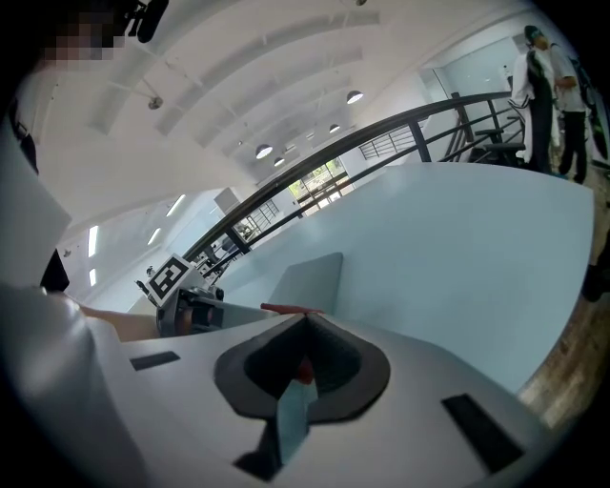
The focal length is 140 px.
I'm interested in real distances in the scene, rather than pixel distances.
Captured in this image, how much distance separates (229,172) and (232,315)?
5.590m

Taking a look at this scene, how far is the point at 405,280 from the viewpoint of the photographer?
0.166 meters

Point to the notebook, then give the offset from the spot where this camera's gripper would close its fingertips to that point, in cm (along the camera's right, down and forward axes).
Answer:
(310,277), offset (1.2, 2.1, 17.2)

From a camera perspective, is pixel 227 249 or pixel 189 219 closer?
pixel 227 249

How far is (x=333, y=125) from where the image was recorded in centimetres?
511.0

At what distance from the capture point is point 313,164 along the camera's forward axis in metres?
0.747

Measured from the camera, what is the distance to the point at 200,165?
309.3cm

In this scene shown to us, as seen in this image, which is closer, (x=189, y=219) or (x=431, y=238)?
(x=431, y=238)

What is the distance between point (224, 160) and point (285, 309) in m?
5.681

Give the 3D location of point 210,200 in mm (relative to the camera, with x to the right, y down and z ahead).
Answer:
(-3707, -1526, 4763)

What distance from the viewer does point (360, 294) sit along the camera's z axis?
0.617 feet

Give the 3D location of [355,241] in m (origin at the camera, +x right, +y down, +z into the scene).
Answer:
(0.108, 0.002, 0.310)

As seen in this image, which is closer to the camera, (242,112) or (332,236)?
(332,236)

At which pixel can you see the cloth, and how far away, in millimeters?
[285, 308], 149 millimeters

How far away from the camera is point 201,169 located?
123.16 inches

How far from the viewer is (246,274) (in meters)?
0.530

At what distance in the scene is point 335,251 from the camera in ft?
1.054

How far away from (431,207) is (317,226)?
1.200ft

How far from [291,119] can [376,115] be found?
122.67 inches
